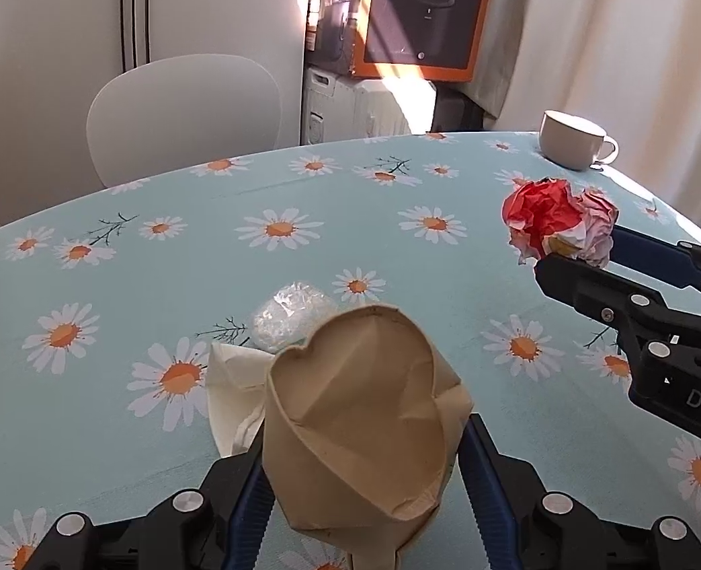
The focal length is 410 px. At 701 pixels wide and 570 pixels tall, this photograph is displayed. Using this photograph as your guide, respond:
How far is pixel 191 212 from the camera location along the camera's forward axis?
0.345 m

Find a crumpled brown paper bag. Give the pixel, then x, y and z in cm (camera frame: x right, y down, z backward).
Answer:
(365, 414), at (0.3, 2.8, -8.8)

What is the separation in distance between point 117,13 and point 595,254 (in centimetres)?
114.9

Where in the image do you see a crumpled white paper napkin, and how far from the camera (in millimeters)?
[231, 387], 168 millimeters

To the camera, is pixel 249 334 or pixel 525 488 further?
pixel 249 334

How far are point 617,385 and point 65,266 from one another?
1.374ft

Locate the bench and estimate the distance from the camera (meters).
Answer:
(56,488), 0.147 meters

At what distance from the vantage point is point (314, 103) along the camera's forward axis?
3.897ft

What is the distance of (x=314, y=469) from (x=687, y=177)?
1.008 meters

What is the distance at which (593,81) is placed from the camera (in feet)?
2.728

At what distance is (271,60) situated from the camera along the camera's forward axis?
3.550 ft

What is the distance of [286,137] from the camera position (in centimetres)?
127.6

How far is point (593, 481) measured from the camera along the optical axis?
174 millimetres

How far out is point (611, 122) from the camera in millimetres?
833

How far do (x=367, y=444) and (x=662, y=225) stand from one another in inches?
22.41

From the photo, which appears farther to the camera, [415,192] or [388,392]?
[415,192]

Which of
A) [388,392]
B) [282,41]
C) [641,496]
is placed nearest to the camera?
[388,392]

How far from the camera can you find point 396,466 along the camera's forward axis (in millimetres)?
85

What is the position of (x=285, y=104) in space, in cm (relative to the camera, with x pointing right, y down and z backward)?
(-20.4, -56.5, -120.1)

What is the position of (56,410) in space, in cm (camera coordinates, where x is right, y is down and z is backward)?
(-16.7, 6.5, -18.1)
